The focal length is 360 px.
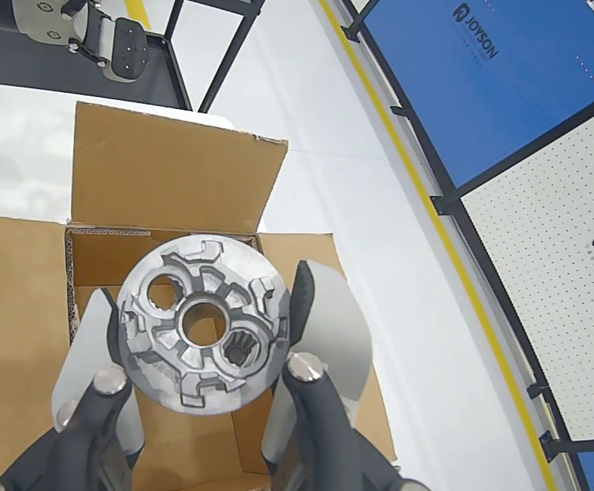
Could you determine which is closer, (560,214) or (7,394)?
(7,394)

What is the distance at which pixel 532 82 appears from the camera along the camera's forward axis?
2148 mm

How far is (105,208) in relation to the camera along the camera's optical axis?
0.340 m

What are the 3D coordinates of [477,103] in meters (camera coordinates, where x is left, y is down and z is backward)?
(-1.034, -0.808, -2.349)

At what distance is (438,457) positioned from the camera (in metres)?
1.512

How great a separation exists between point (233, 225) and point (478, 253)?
2220 mm

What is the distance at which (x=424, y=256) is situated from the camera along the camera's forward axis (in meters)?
2.094

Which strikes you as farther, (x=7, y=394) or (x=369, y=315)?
(x=369, y=315)

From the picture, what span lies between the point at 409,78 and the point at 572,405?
2.110 meters

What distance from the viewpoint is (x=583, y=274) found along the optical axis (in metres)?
1.970

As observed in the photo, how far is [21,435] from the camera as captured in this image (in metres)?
0.225

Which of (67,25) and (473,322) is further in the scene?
(473,322)

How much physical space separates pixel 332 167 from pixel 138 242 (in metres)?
1.658

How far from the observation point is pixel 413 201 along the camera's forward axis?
7.500 ft

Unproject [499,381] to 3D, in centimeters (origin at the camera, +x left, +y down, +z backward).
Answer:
(-102.4, 71.2, -198.7)

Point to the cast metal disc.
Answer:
[202, 334]

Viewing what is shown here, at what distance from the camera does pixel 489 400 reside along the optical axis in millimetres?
1871

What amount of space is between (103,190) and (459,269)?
2.217 m
